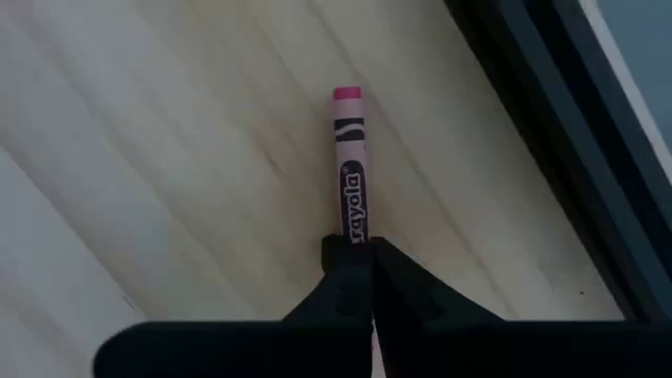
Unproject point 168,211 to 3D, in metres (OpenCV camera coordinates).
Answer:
(-0.050, 0.006, 0.100)

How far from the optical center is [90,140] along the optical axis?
0.316ft

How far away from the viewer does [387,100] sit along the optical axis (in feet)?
0.325

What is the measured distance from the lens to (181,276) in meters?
0.104

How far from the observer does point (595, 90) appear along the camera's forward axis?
0.286ft

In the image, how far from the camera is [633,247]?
0.299 ft

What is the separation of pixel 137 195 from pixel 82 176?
0.016 metres

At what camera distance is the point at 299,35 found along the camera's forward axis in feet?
0.312

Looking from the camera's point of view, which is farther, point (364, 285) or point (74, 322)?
point (74, 322)

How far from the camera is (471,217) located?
105 millimetres

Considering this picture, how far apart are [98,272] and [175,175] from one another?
38 millimetres

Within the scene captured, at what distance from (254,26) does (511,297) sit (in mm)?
113

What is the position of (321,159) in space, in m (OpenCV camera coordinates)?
(-0.005, -0.010, 0.101)

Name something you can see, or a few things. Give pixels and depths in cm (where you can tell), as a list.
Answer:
- black frame rail [546, 137]
- pink crayon [352, 158]: 9.3 cm

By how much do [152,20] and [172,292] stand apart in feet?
0.257

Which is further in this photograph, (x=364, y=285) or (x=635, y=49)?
(x=635, y=49)

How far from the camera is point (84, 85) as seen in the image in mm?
94
